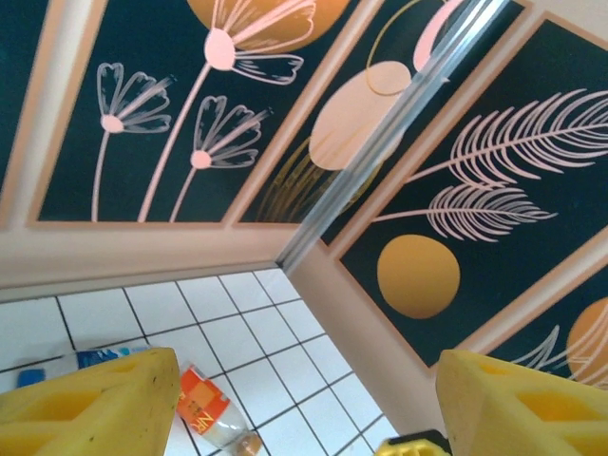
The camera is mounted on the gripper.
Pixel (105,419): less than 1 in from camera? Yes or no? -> no
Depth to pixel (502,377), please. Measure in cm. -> 7.4 cm or so.
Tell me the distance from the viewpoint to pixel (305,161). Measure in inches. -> Maybe 29.3 in.
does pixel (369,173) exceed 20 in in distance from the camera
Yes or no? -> yes
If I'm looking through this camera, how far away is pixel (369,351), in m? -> Looks like 0.853 m.
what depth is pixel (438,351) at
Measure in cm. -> It's roughly 76.2 cm from the lens.
